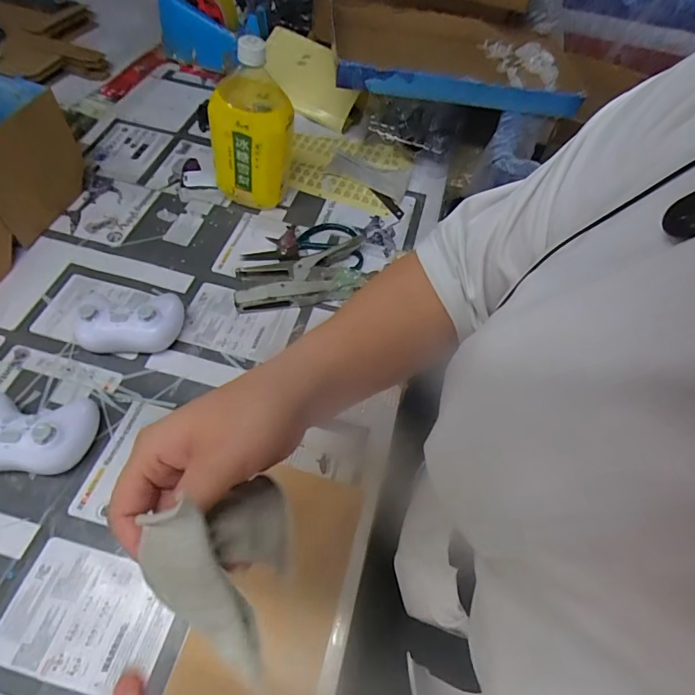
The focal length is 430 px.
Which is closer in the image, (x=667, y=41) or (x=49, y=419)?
(x=49, y=419)

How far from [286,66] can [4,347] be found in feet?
2.028

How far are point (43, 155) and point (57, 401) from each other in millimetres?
315

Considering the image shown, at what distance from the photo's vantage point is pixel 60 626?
34.0cm

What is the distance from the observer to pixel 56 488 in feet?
1.307

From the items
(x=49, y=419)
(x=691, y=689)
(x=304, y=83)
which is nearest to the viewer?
(x=691, y=689)

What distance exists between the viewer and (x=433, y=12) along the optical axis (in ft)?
2.182

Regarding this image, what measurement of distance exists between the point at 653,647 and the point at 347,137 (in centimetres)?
76.2

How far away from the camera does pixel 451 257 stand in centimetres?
30.3

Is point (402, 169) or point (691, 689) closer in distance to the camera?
point (691, 689)

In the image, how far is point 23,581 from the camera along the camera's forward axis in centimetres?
35.9

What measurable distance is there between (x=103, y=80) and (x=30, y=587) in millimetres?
809

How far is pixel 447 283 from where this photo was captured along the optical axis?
0.971 ft

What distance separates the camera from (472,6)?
67.6cm

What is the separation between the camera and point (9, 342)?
0.480 m

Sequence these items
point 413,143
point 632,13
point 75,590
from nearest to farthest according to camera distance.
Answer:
point 75,590 → point 413,143 → point 632,13

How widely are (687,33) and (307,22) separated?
0.935m

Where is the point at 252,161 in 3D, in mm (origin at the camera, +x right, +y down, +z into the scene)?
(-123, -239, 547)

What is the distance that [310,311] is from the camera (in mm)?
534

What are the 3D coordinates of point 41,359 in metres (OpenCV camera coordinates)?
(-0.339, 0.013, 0.472)

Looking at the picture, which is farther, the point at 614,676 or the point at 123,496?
the point at 123,496

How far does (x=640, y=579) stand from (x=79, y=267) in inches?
24.47

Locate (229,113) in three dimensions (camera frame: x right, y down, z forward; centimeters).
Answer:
(-13.7, -27.1, 49.3)
